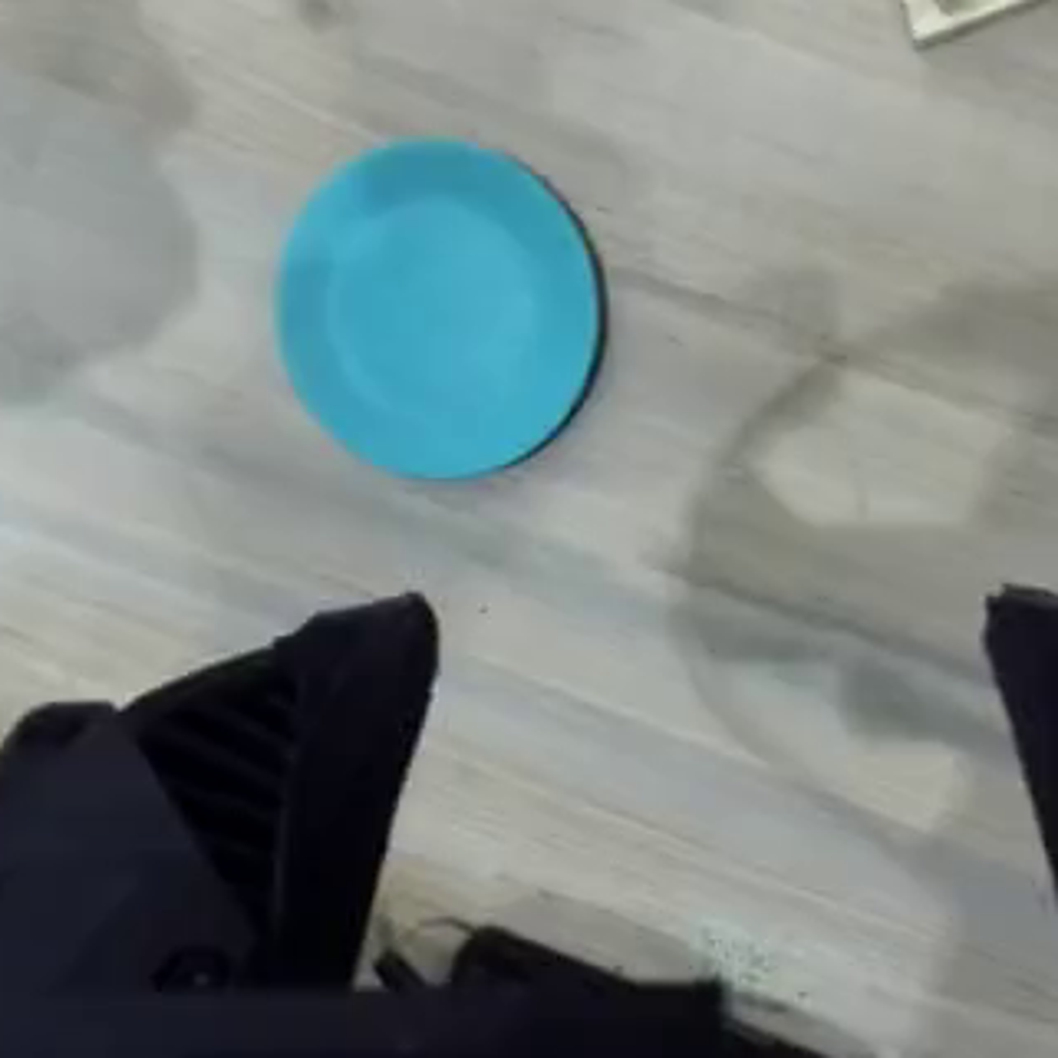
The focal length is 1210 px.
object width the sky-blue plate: 115 mm
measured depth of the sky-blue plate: 414 mm
